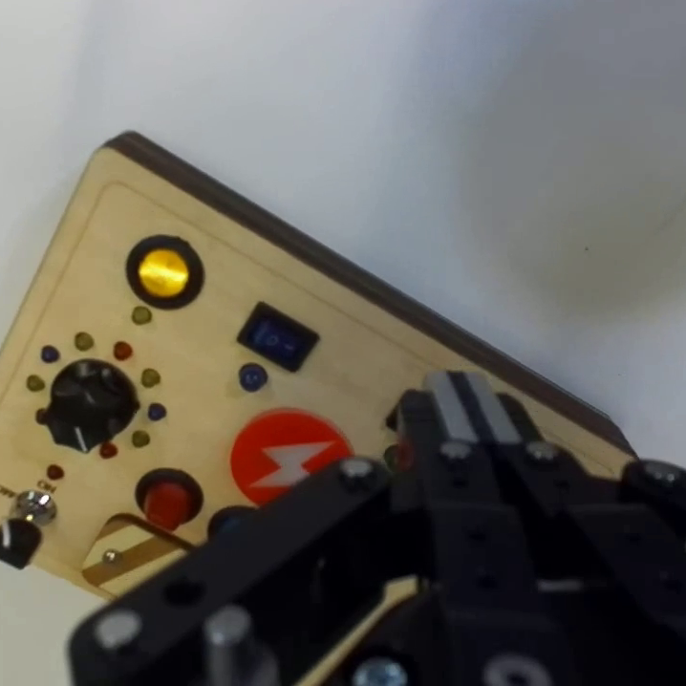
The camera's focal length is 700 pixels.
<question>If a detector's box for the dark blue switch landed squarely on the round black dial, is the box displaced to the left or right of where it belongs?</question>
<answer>Left.</answer>
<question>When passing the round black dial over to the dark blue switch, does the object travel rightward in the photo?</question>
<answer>Yes.</answer>
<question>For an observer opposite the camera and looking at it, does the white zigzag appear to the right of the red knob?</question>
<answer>No.</answer>
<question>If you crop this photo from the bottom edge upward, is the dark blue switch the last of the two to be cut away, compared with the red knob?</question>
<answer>Yes.</answer>
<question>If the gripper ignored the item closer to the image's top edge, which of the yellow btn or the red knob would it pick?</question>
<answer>The red knob.</answer>
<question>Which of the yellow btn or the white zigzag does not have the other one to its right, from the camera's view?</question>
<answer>The white zigzag.</answer>
